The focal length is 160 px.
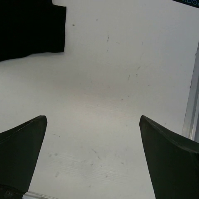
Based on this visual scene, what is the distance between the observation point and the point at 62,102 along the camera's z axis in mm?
455

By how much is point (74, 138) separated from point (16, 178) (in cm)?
35.1

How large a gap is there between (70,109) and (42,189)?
22.0cm

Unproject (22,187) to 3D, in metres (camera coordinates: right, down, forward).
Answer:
(-0.051, 0.058, 0.105)

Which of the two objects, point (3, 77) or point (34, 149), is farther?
point (3, 77)

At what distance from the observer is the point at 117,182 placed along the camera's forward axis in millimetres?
433

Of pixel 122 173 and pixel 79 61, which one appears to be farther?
pixel 79 61

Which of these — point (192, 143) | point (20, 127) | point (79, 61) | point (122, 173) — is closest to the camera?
point (192, 143)

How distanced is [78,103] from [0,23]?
0.316 meters

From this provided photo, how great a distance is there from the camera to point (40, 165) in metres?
0.427

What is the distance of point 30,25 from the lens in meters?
0.459

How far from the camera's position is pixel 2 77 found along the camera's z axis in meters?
0.455

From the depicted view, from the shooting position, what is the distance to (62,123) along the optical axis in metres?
0.447

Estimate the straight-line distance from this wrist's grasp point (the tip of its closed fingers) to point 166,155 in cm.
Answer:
7.4

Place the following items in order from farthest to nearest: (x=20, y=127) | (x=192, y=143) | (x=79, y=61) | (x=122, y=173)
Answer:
(x=79, y=61) > (x=122, y=173) > (x=20, y=127) > (x=192, y=143)

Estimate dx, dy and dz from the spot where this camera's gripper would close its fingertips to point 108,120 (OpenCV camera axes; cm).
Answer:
(3.1, 3.9, 30.7)

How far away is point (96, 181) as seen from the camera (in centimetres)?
43.0

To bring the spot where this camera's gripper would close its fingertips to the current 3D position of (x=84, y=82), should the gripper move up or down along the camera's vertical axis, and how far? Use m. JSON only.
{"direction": "up", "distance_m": 0.067}

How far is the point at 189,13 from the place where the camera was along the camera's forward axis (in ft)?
1.710

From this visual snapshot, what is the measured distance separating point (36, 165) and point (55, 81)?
0.235 metres

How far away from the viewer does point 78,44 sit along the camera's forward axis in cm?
48.3

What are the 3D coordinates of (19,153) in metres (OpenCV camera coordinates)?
(-0.050, 0.034, 0.101)

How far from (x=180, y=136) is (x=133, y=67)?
0.408 meters

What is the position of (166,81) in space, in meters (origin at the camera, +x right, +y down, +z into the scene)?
(0.201, -0.055, 0.483)

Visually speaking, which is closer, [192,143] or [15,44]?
[192,143]

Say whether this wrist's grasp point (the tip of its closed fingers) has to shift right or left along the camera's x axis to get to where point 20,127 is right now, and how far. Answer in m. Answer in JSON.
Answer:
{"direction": "left", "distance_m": 0.048}

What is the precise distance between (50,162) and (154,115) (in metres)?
0.318
